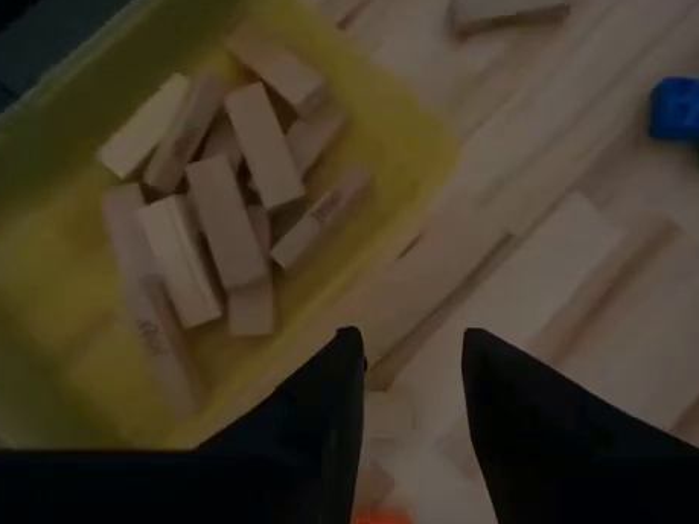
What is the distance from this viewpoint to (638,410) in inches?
10.94

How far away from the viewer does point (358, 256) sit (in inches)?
11.85

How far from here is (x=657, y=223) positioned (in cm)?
29.8

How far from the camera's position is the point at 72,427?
274mm

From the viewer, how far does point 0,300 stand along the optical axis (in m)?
0.306

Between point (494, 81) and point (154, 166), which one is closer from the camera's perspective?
point (154, 166)

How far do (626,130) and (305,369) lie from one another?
0.311 meters

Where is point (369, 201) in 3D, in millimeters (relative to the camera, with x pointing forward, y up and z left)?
(301, 37, -12)

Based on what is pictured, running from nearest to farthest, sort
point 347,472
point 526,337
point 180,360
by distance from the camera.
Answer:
point 347,472, point 180,360, point 526,337

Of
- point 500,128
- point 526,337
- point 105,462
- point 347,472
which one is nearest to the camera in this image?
point 105,462

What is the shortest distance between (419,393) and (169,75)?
248 millimetres

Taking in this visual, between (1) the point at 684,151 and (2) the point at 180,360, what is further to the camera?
(1) the point at 684,151

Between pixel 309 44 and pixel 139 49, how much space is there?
9.7 centimetres

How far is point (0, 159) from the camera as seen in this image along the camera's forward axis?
275 mm

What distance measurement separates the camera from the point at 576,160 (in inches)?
12.11

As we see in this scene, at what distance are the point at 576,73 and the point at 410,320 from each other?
0.646 ft

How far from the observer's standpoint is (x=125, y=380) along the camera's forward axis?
0.968 feet

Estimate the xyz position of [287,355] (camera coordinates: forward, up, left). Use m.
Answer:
(0.293, -0.055, 0.037)

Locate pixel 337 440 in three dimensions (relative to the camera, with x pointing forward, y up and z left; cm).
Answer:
(6.8, -2.5, 0.2)

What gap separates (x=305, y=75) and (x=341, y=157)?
0.052 m

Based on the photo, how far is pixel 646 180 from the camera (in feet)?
0.994

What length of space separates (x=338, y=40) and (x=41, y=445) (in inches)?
10.09

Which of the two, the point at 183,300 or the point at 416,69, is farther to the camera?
the point at 416,69
